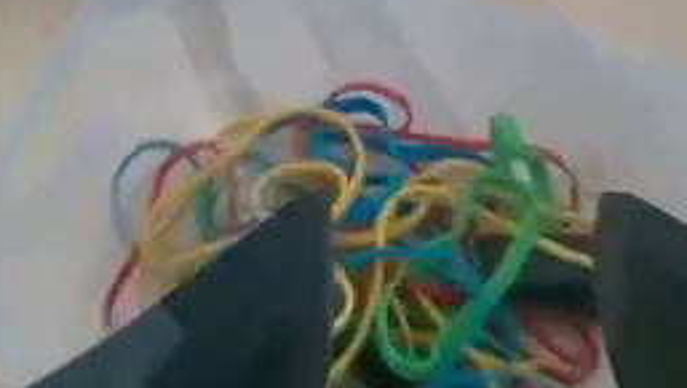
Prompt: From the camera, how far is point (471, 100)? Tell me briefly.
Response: The camera is 309 millimetres from point (471, 100).

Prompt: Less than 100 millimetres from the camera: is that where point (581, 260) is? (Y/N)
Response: N

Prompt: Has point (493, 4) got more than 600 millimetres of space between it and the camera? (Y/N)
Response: N

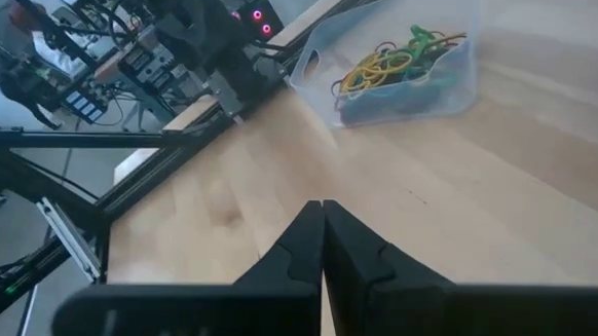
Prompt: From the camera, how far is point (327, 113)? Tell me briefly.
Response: The camera is 448 millimetres from point (327, 113).

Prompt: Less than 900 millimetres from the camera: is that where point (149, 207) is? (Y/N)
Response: Y

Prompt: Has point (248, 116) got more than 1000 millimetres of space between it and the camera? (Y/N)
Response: N

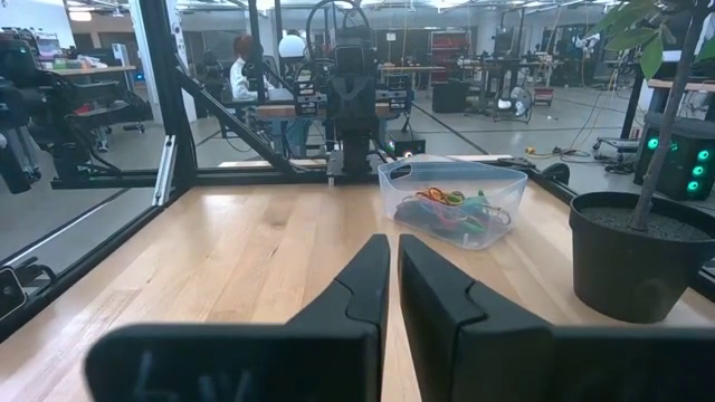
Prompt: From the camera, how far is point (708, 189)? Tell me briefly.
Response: The camera is 2984 millimetres from point (708, 189).

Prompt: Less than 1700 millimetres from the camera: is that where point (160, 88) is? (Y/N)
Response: Y

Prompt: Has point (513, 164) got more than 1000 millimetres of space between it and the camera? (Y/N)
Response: N

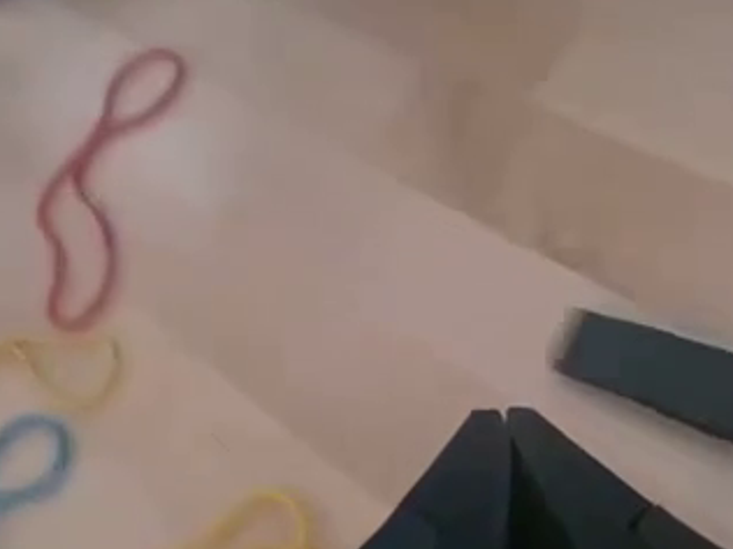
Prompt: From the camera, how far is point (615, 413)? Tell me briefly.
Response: The camera is 209 millimetres from point (615, 413).

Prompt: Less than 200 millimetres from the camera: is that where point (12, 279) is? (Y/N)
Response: N

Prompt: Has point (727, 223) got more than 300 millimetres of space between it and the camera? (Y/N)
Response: N

